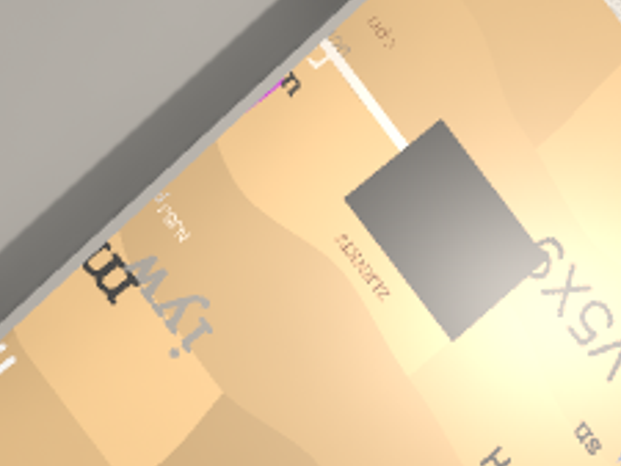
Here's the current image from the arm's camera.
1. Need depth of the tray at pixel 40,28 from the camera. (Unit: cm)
39.6
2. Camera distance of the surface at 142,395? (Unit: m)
0.405
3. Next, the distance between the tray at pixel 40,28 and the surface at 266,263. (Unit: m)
0.127
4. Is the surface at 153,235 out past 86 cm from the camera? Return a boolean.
False
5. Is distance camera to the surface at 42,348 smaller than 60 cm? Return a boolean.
True
